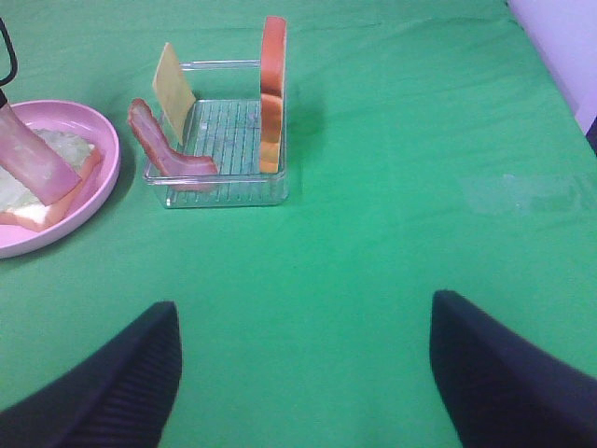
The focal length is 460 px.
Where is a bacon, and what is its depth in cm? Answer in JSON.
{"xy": [34, 163], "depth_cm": 43.8}
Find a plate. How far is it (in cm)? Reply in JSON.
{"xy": [44, 114], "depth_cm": 53.7}
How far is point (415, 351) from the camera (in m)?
0.36
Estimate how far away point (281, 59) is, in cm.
40.7
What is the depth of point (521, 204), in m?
0.46
